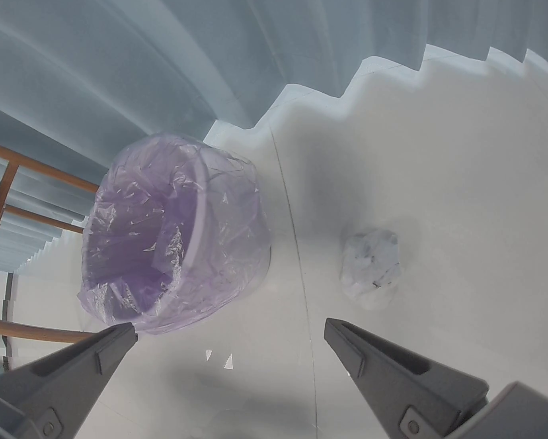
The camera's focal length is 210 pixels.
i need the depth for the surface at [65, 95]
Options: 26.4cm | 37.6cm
26.4cm
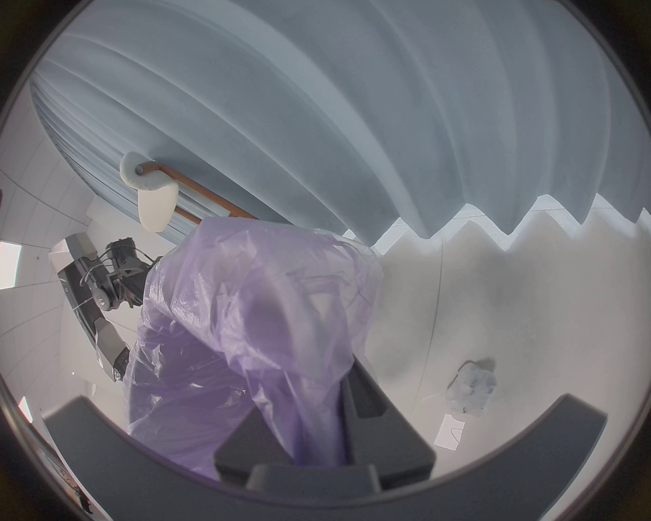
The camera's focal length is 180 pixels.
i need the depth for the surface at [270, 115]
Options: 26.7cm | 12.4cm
26.7cm
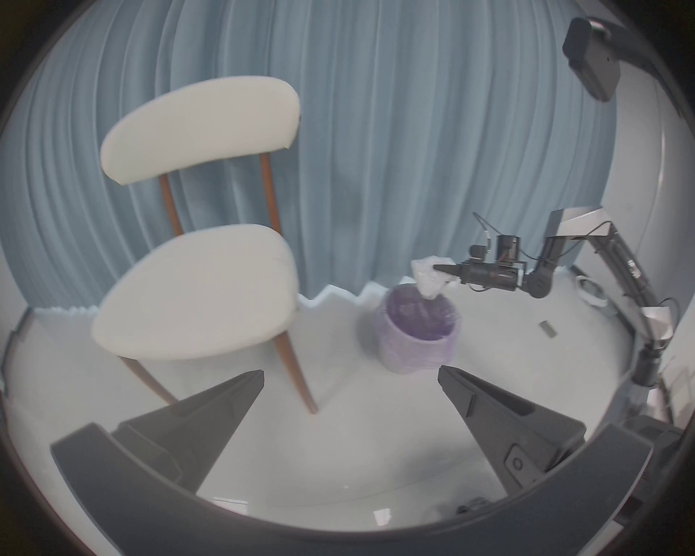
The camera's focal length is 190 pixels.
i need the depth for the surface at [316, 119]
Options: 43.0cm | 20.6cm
43.0cm
